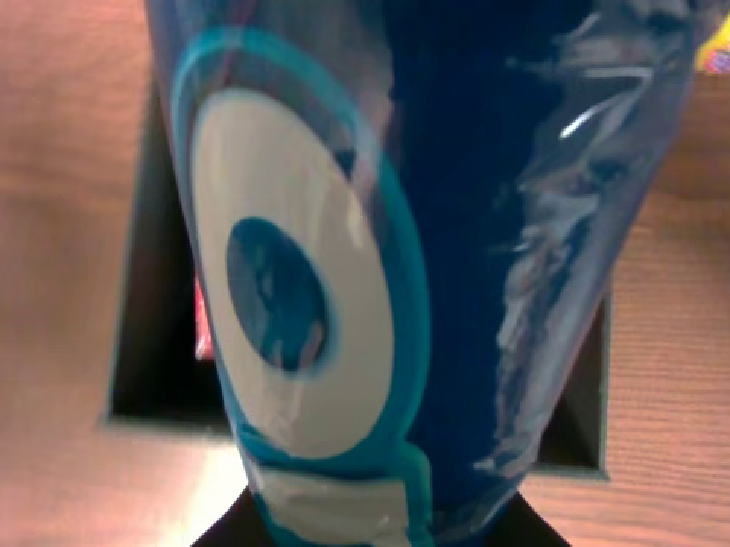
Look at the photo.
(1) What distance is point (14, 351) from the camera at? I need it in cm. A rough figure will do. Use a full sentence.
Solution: Point (14, 351) sits 28 cm from the camera.
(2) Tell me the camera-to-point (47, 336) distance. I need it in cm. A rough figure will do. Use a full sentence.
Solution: Seen from the camera, point (47, 336) lies at a depth of 28 cm.
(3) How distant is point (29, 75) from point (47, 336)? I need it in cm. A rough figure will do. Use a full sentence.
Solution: The straight-line distance between point (47, 336) and point (29, 75) is 16 cm.
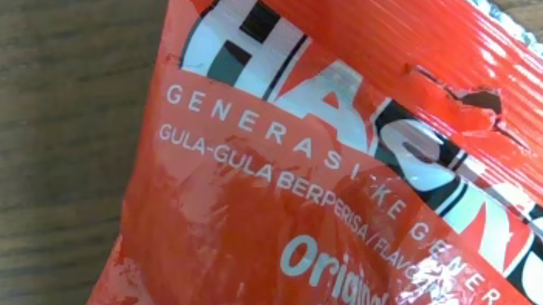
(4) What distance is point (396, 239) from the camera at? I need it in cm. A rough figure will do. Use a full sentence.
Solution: Point (396, 239) sits 9 cm from the camera.
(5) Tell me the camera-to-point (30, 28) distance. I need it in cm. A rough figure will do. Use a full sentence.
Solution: Seen from the camera, point (30, 28) lies at a depth of 11 cm.
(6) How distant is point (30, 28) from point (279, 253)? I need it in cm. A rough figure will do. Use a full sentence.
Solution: The straight-line distance between point (279, 253) and point (30, 28) is 8 cm.
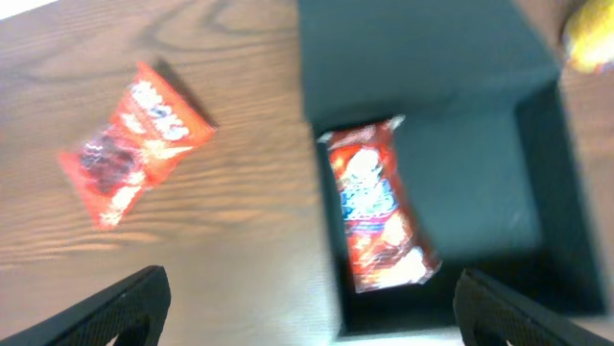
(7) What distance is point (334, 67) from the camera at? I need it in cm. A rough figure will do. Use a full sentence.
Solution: Point (334, 67) sits 31 cm from the camera.
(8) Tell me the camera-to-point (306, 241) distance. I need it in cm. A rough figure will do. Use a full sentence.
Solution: Seen from the camera, point (306, 241) lies at a depth of 33 cm.
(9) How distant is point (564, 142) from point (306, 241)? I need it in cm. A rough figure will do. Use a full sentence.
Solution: The straight-line distance between point (306, 241) and point (564, 142) is 24 cm.
